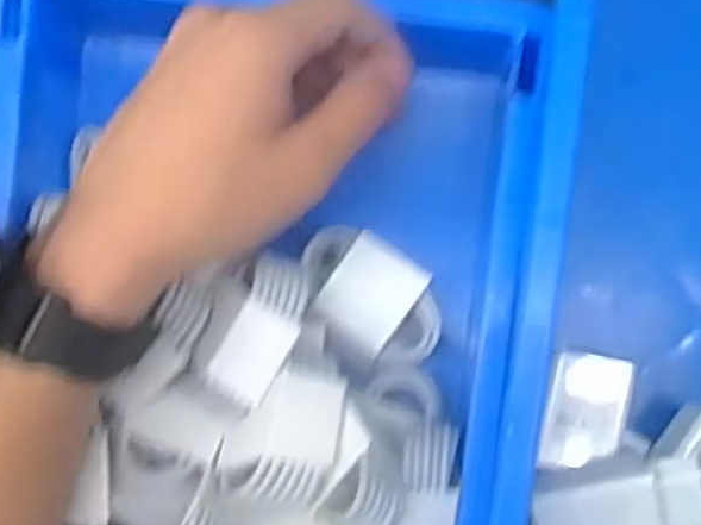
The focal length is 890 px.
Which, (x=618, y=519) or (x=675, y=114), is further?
(x=675, y=114)

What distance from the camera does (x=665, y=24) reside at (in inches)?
15.08

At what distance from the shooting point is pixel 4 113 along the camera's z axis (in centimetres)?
35.5

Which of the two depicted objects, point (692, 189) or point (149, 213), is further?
point (692, 189)

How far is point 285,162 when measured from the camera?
30.2cm

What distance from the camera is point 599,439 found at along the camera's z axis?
344mm

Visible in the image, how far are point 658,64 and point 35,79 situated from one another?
0.257 m

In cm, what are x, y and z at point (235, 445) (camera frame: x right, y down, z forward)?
(-4.6, 7.3, 34.4)

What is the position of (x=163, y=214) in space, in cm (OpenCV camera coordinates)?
(-5.9, -1.4, 28.4)

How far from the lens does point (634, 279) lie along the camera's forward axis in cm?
39.7

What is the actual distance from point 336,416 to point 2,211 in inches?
5.90

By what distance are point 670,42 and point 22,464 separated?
0.307m

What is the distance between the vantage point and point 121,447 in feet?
1.126

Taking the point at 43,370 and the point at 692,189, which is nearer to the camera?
the point at 43,370

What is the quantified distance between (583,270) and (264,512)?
17.4cm

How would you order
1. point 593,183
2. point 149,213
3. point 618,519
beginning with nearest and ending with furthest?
point 149,213 < point 618,519 < point 593,183

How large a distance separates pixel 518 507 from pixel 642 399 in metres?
0.118

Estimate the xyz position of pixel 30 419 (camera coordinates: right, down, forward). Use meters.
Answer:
(-0.105, 0.052, 0.289)

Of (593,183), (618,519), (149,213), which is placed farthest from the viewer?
(593,183)

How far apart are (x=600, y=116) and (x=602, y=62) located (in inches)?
0.85

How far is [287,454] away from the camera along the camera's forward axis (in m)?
0.322

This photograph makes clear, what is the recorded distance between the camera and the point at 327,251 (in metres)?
0.378

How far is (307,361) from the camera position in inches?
13.39
